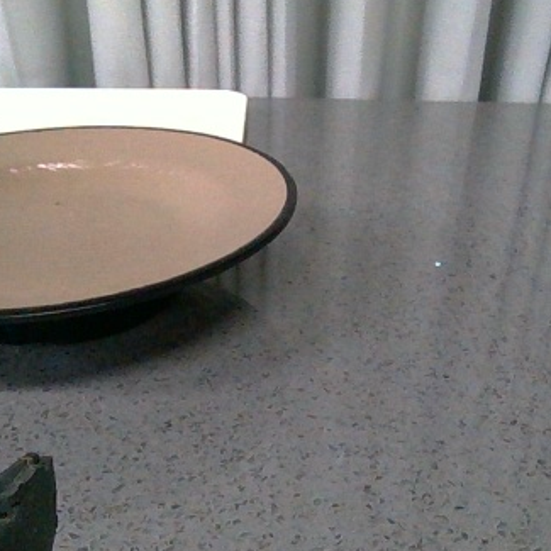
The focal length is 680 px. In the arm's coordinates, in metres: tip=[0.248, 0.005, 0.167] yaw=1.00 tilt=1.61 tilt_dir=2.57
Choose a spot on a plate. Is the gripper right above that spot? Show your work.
Plate: pixel (50, 222)
Going straight down, the gripper lands: below the picture
Offset right in the picture: about -0.121 m
Offset up in the picture: about 0.259 m
Picture right, in the arm's axes = (cos(yaw), sin(yaw)) = (cos(1.00), sin(1.00)) = (0.540, 0.841)
Picture up, in the arm's axes = (-sin(yaw), cos(yaw)) = (-0.841, 0.540)
Move = offset right * picture right + offset up * picture up = -0.121 * (0.540, 0.841) + 0.259 * (-0.841, 0.540) = (-0.283, 0.038) m
Goal = tip + move = (0.248, 0.005) + (-0.283, 0.038) = (-0.035, 0.043) m
Distance to move = sqrt((-0.283)^2 + 0.038^2) = 0.286 m
Lined up (within 0.02 m)? 0.286 >= 0.02, so no
